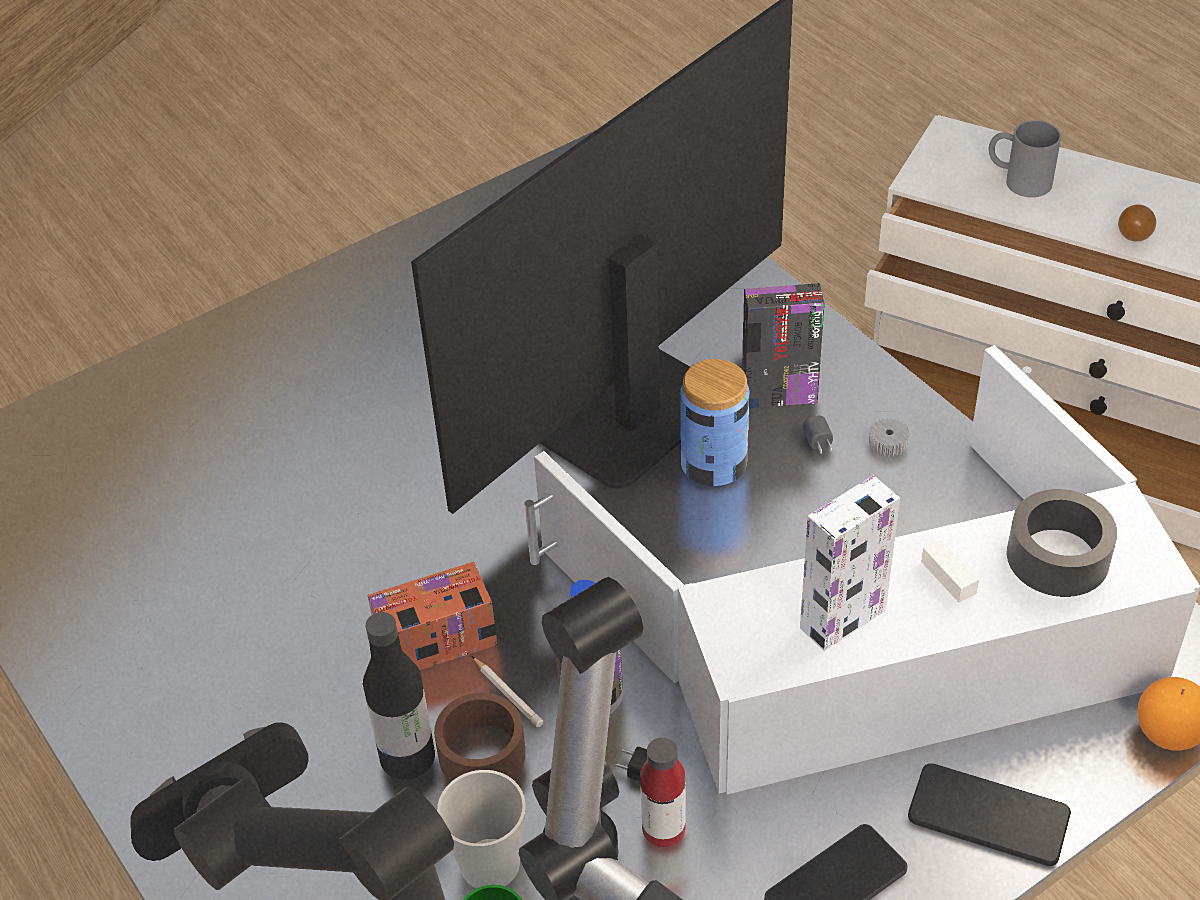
Input: What is the Euclidean distance between the bottle near (662, 794) and the box near (848, 562)?
Output: 0.30 m.
Input: What is the Euclidean distance between the spot at pixel (458, 780) and the spot at pixel (1151, 347)?
Output: 1.56 m.
Input: What is the Euclidean distance between the spot at pixel (383, 599) and the spot at pixel (729, 788)?
Output: 0.43 m.
